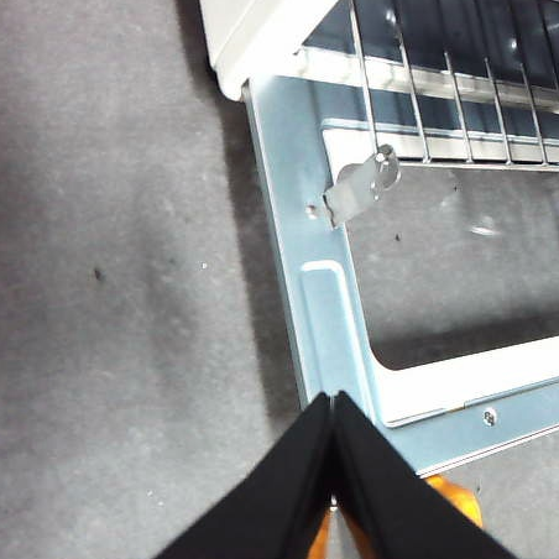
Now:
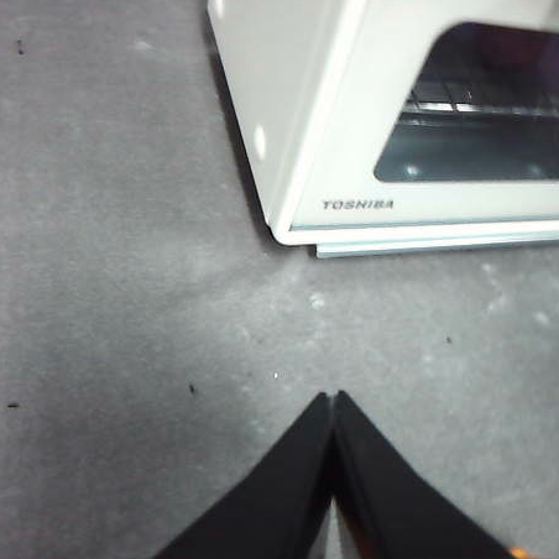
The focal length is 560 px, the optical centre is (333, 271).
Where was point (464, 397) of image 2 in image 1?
[402, 305]
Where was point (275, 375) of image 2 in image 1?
[203, 265]
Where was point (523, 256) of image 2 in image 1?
hidden
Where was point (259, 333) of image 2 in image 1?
[186, 209]
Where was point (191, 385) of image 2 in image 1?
[96, 269]
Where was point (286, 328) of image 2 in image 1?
[220, 206]
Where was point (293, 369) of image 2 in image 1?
[225, 259]
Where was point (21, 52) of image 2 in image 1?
out of view
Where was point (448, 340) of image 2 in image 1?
[395, 239]
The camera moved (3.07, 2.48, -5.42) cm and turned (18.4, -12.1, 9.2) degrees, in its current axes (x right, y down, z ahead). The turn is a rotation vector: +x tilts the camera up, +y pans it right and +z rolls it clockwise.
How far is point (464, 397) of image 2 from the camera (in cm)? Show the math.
Match in image 1: (402, 305)
Lens distortion: small
Corrected for the turn = (402, 305) rotated by (-18.4, 12.1, -9.2) degrees = (559, 479)
Shift in x = 559 − 464 = 95 px
Pixels from centre = 559 − 333 = 226 px
Depth = (focal length × move right − pixels from centre × move ahead) / shift = (560 × 3.07 − 226 × (-5.42)) / 95 = (1719.2 − (-1224.92)) / 95 = 2944.12 / 95 = 31.0 cm
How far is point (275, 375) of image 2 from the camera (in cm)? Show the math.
Match in image 1: (203, 265)
Lens distortion: small
Corrected for the turn = (203, 265) rotated by (-18.4, 12.1, -9.2) degrees = (336, 461)
Shift in y = 461 − 375 = 86 px
Pixels from centre = 461 − 271 = 190 px
Depth = (focal length × move down − pixels from centre × move ahead) / shift = (560 × 2.48 − 190 × (-5.42)) / 86 = (1388.8 − (-1029.8)) / 86 = 2418.6 / 86 = 28.1 cm
